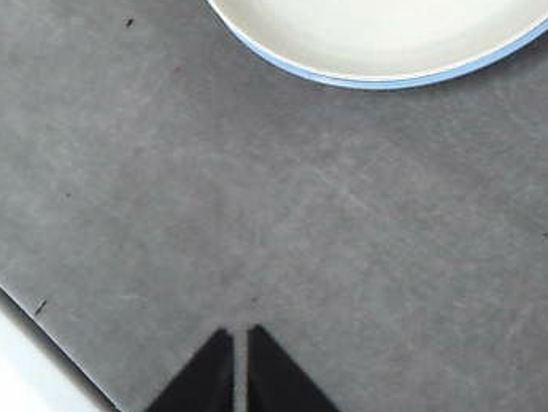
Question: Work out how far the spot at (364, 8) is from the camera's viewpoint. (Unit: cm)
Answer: 33.7 cm

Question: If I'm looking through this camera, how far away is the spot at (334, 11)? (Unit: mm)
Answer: 341 mm

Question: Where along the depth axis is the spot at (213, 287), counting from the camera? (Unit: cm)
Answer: 33.5 cm

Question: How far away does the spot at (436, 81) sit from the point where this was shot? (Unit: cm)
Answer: 31.2 cm

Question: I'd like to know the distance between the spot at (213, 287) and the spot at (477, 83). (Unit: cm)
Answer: 15.0 cm

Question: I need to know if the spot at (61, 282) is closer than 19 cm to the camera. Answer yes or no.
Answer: No

